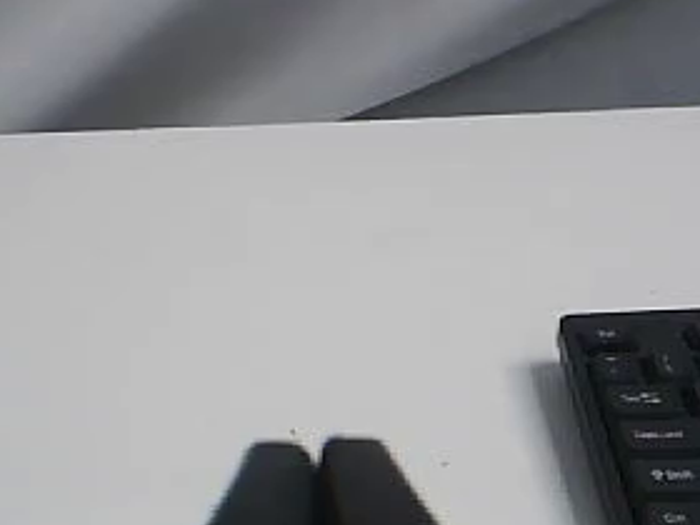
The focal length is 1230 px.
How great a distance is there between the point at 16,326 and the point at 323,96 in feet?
1.423

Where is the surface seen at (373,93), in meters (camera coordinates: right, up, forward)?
(0.017, 0.121, 0.879)

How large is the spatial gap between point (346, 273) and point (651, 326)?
0.139 meters

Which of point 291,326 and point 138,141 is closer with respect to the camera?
point 291,326

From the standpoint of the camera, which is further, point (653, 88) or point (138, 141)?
point (653, 88)

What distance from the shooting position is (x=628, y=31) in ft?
2.925

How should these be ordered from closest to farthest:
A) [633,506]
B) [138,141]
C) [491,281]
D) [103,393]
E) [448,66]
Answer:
1. [633,506]
2. [103,393]
3. [491,281]
4. [138,141]
5. [448,66]

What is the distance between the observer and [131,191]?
1.887 ft

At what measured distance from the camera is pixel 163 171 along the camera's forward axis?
1.943ft

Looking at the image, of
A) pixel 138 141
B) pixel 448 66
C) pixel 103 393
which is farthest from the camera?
pixel 448 66

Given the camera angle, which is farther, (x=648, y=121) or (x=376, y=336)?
(x=648, y=121)

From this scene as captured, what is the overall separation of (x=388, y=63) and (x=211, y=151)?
0.941 feet

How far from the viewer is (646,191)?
589 millimetres

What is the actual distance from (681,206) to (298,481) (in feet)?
1.637

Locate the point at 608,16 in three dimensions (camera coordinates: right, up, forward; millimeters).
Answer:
(184, 175, 883)

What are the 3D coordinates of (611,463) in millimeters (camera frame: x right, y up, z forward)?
(81, -63, 389)

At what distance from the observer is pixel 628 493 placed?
0.379 meters

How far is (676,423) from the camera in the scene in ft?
1.305

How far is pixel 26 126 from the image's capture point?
84.1 centimetres

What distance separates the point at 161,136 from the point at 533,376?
24.9cm

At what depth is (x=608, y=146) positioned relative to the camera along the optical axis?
0.626 meters

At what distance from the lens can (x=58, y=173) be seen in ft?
1.929

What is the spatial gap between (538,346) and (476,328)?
2.6 centimetres
